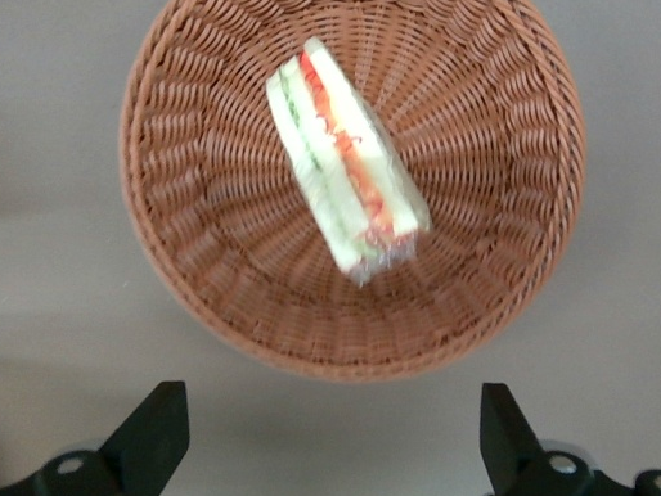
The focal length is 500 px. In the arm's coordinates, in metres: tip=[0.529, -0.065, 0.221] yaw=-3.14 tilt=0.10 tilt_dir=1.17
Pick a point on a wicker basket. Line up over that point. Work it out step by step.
Wicker basket: pixel (206, 288)
Going straight down, the gripper lands at: (369, 224)
Gap right in the picture: about -0.113 m
Gap up in the picture: about -0.036 m
Picture right, in the arm's axes = (cos(yaw), sin(yaw)) = (cos(-3.14), sin(-3.14)) = (-1.000, -0.002)
Picture up, in the arm's axes = (-sin(yaw), cos(yaw)) = (0.002, -1.000)
Move = gap right * picture right + gap up * picture up = -0.113 * (-1.000, -0.002) + (-0.036) * (0.002, -1.000) = (0.113, 0.036) m
Goal = tip + move = (0.529, -0.065) + (0.113, 0.036) = (0.642, -0.029) m
Distance to move = sqrt(0.113^2 + 0.036^2) = 0.119 m
Lined up already (within 0.02 m)? 0.119 >= 0.02, so no
